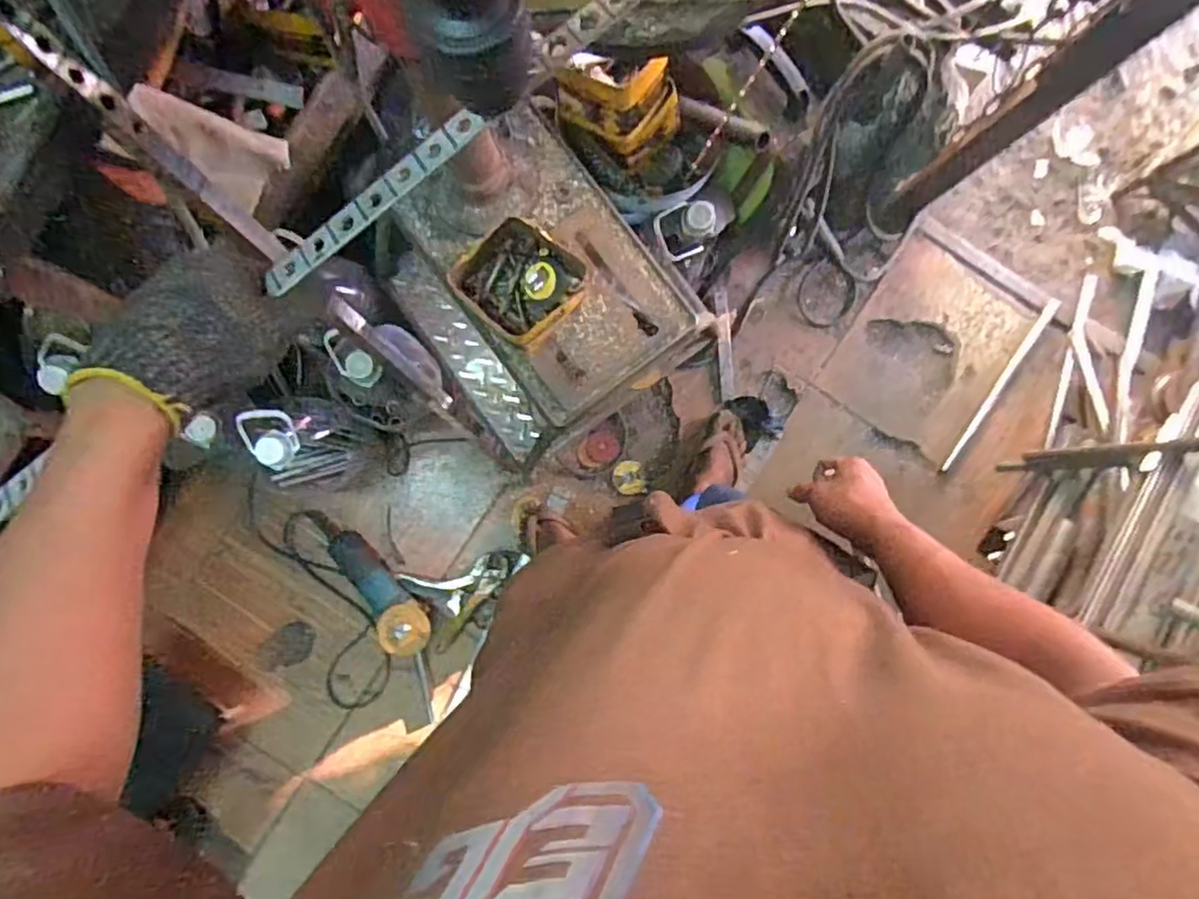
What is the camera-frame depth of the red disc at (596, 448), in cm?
135.8
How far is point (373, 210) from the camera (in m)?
0.38
